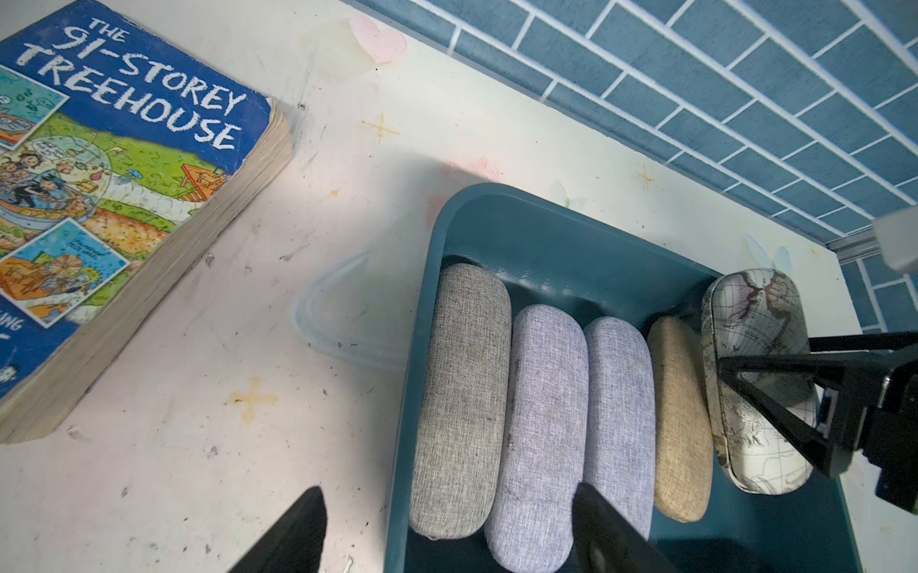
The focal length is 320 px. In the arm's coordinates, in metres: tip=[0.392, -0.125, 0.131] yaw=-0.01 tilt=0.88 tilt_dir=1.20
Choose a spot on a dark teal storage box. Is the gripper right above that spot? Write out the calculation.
Dark teal storage box: at (569, 263)
Going straight down, the gripper lands at: (406, 468)
Gap right in the image: about 0.140 m
Gap up in the image: about 0.130 m
Image right, in the arm's axes = (cos(yaw), sin(yaw)) = (cos(-0.01), sin(-0.01)) = (1.000, -0.010)
Image up, in the arm's axes = (-sin(yaw), cos(yaw)) = (0.010, 1.000)
Move = gap right * image right + gap up * image up = 0.140 * (1.000, -0.010) + 0.130 * (0.010, 1.000) = (0.141, 0.129) m
Target = tip + move = (0.392, -0.125) + (0.141, 0.129) = (0.533, 0.004) m
Length of the move = sqrt(0.141^2 + 0.129^2) = 0.191 m
Lined up (within 0.02 m)? 0.191 >= 0.02, so no
